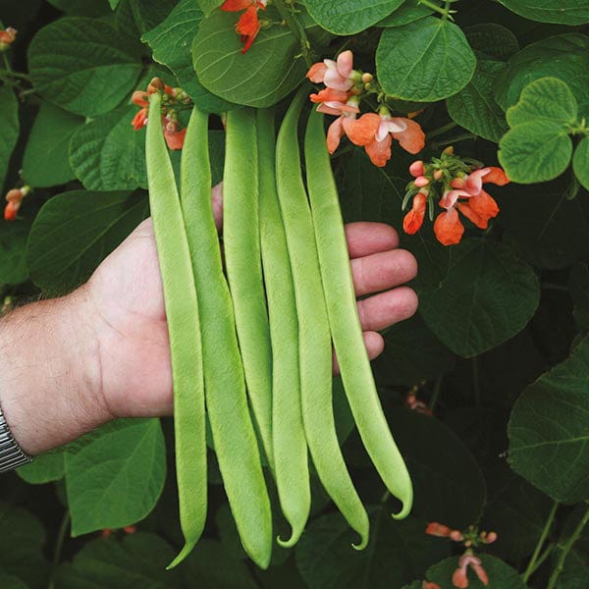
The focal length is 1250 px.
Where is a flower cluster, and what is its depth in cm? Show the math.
Location: (348, 111)
Opposite edges: (313, 65), (414, 153)
Apparent size = sqrt((414 - 313)**2 + (153 - 65)**2) = 134 px
Actual size ~ 7.4 cm
Distance = focal length * actual size / apparent size = 1250 * 7.4 / 134 = 69.0 cm
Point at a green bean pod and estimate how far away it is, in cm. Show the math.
Location: (181, 333)
Opposite edges: (157, 93), (188, 553)
Apparent size = sqrt((188 - 157)**2 + (553 - 93)**2) = 461 px
Actual size ~ 27.3 cm
Distance = focal length * actual size / apparent size = 1250 * 27.3 / 461 = 74.0 cm
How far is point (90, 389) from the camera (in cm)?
82.9
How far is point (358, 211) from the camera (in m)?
0.803
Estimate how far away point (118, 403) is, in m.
0.828
